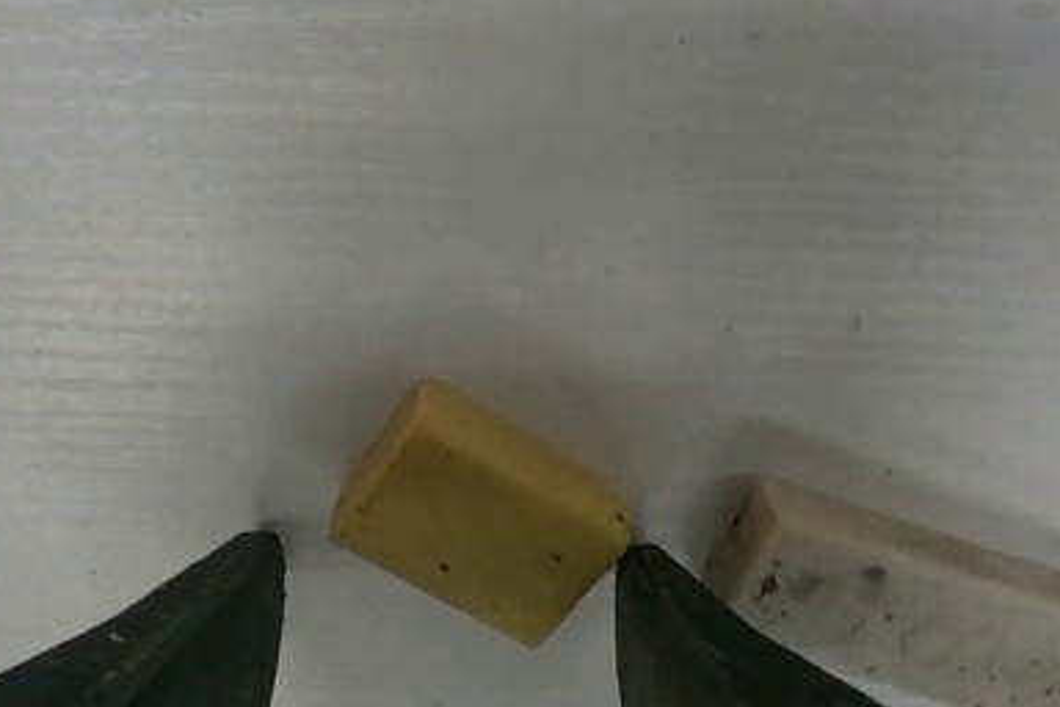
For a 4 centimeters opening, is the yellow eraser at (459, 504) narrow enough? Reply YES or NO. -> YES
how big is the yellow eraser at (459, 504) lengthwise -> 3.4 centimeters
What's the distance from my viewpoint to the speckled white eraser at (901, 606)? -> 14.3 centimeters
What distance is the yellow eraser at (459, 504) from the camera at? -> 13.4 centimeters
